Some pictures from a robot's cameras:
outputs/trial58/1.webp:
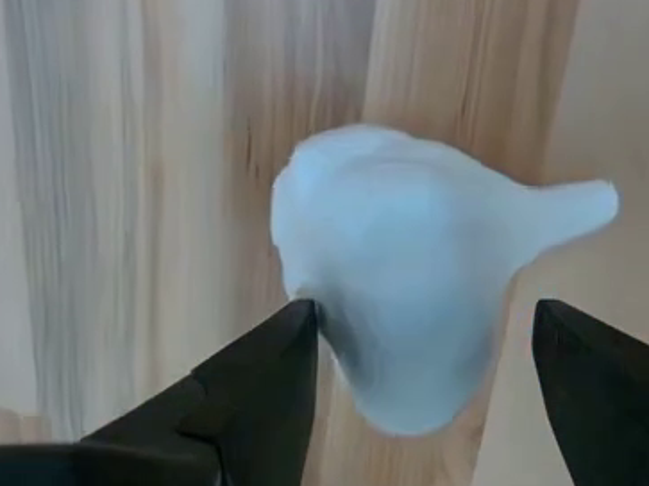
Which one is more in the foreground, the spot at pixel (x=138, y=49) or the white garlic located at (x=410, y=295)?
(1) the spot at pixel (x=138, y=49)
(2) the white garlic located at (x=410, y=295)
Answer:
2
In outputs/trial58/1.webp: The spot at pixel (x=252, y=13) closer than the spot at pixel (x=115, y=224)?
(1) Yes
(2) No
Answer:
1
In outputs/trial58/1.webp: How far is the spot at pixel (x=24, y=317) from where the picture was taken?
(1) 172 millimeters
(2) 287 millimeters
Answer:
1
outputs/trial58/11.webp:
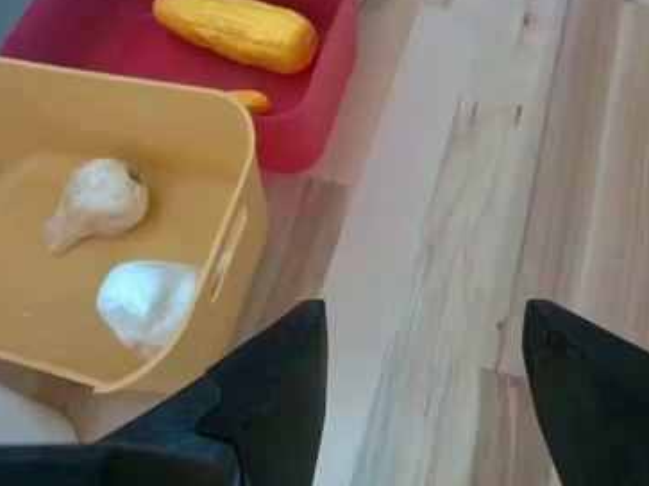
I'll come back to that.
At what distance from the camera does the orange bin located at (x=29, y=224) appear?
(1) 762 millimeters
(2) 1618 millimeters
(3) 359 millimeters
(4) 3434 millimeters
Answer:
3
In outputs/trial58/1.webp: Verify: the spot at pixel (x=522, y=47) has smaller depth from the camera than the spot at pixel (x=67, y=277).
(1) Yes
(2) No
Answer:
1
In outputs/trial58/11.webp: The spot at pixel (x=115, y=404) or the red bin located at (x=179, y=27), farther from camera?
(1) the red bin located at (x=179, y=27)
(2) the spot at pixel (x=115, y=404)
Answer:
1
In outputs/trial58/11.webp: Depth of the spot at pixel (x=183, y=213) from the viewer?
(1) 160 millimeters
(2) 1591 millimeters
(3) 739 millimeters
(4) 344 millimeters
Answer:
4
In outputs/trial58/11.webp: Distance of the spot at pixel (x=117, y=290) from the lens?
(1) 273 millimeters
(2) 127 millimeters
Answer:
1
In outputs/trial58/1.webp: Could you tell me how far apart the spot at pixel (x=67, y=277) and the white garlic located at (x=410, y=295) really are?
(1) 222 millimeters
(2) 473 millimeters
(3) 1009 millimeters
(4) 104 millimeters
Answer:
4
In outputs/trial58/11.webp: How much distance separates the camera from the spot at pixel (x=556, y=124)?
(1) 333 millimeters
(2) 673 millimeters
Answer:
1
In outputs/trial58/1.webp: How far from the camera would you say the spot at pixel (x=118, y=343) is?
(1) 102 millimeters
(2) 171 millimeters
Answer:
2
